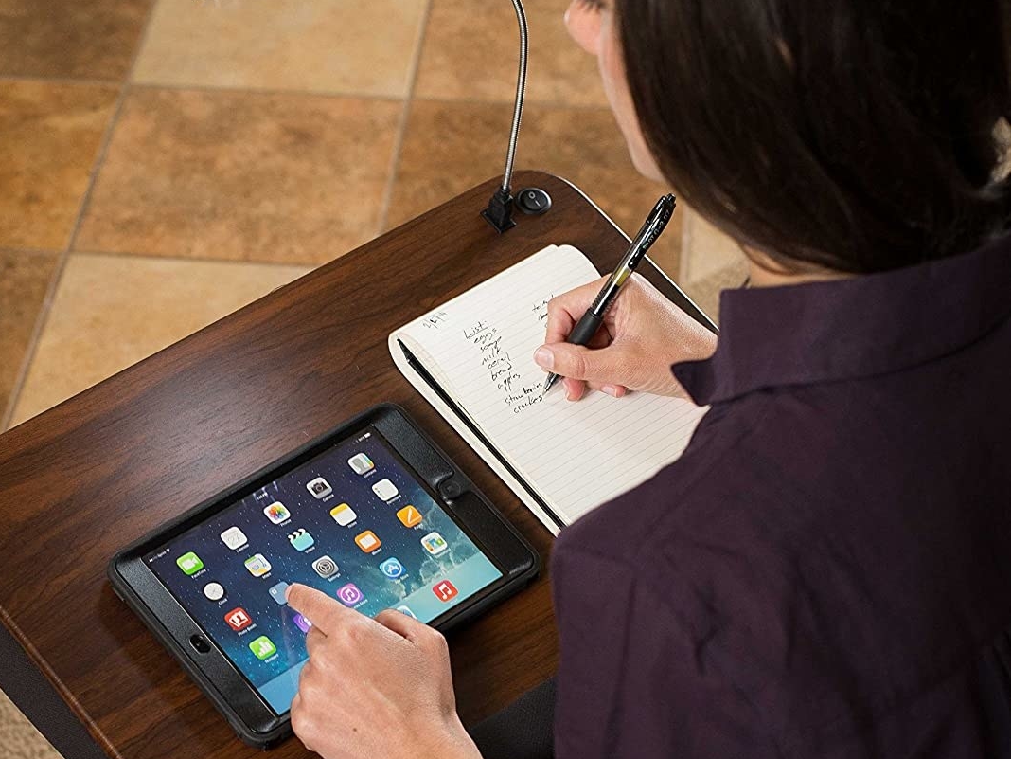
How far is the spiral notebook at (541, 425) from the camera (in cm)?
125.7
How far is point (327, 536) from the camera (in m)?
1.139
